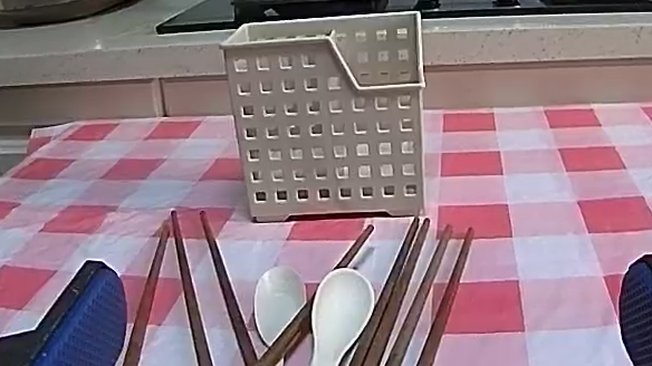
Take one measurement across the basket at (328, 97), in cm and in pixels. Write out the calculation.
Physical size ≈ 14.2 cm
Opposite edges: (235, 124), (422, 111)
Apparent size = √((422 − 235)² + (124 − 111)²) = 187 px
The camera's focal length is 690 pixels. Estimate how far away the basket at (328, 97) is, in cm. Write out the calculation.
Distance from the camera = focal length × physical size / apparent size = 690 × 14.2 / 187 = 52.4 cm
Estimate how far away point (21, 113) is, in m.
0.854
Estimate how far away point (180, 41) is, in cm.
80.9
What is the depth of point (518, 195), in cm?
55.9
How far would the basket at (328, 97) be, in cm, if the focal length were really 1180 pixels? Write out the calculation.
Distance from the camera = focal length × physical size / apparent size = 1180 × 14.2 / 187 = 89.6 cm
